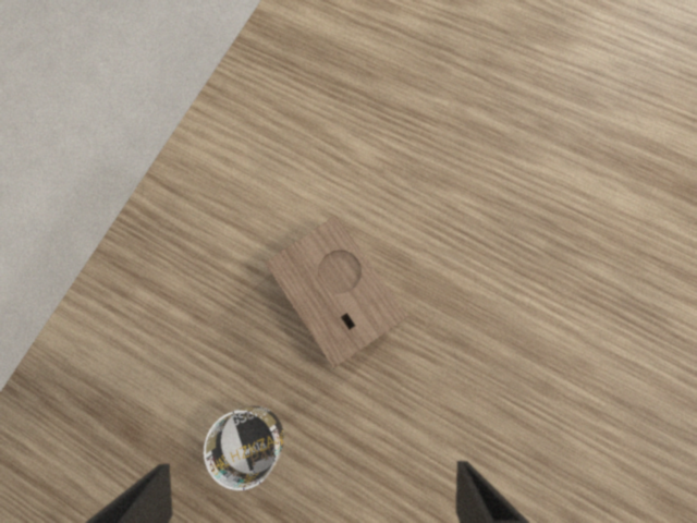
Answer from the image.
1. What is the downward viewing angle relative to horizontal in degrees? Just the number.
79
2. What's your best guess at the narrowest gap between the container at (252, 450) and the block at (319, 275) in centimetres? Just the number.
6
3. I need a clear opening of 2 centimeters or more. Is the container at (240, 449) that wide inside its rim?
Yes.
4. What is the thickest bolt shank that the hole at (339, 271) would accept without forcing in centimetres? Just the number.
3
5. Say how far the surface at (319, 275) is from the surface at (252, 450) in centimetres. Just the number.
14
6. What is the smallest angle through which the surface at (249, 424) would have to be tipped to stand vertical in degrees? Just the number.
90
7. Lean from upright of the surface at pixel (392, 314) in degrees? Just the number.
90
